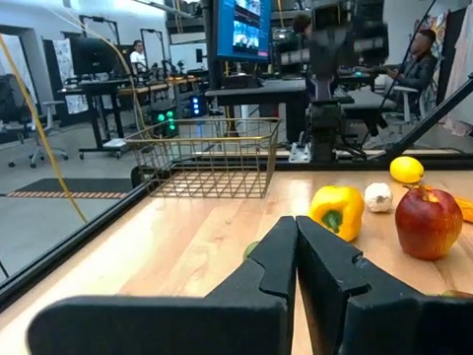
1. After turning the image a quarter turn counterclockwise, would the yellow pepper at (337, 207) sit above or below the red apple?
below
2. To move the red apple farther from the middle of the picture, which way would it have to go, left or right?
right
